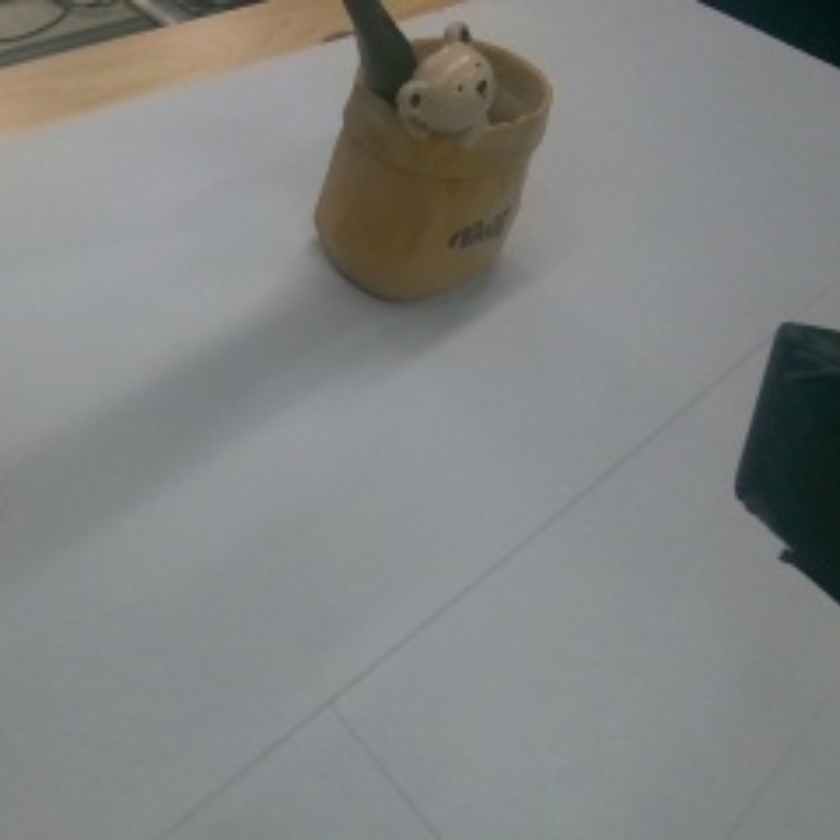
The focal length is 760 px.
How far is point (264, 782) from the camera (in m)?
0.20
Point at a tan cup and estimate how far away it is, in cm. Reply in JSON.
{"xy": [421, 197], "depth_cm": 27.7}
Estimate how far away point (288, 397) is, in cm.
27.9
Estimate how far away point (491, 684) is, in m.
0.22
